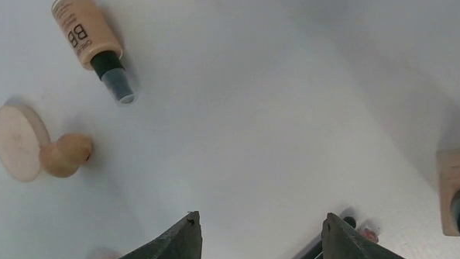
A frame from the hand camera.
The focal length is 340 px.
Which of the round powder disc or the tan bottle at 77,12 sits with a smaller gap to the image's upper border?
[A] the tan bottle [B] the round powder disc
[A]

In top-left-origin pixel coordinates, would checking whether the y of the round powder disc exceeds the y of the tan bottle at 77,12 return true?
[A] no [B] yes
[B]

